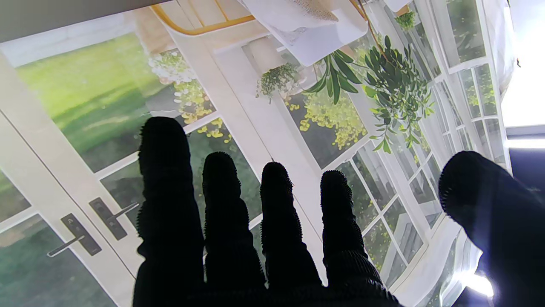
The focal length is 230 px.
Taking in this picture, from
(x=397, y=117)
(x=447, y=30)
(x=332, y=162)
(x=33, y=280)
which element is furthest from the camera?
(x=447, y=30)

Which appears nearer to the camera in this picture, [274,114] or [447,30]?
[274,114]

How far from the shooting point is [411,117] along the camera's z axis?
2.200 ft

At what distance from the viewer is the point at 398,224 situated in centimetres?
59.4

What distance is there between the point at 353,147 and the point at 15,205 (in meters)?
0.61

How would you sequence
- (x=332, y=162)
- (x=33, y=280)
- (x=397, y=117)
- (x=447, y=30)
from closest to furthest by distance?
(x=33, y=280)
(x=332, y=162)
(x=397, y=117)
(x=447, y=30)

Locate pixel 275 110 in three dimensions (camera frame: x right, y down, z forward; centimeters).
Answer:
(-0.5, -8.6, 49.1)

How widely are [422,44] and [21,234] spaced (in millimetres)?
1049

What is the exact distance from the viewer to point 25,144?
32.5 cm

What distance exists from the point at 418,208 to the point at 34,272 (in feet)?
2.63

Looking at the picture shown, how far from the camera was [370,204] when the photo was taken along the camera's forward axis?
1.837 feet

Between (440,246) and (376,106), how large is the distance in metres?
0.44

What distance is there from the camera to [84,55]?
0.36 m

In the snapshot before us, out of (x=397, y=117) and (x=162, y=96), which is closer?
(x=162, y=96)

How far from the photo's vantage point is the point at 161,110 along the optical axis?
0.40m

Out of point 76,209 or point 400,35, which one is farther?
point 400,35

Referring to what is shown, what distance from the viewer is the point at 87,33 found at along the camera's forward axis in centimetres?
35.9

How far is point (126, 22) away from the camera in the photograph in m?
0.38

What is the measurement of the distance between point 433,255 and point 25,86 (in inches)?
36.63

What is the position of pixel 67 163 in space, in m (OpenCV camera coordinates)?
(-0.316, 0.019, 0.345)

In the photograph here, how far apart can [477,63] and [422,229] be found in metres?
0.66

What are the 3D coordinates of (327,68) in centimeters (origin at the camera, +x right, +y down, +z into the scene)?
(11.9, -19.8, 56.0)

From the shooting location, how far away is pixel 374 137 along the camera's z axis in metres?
0.59
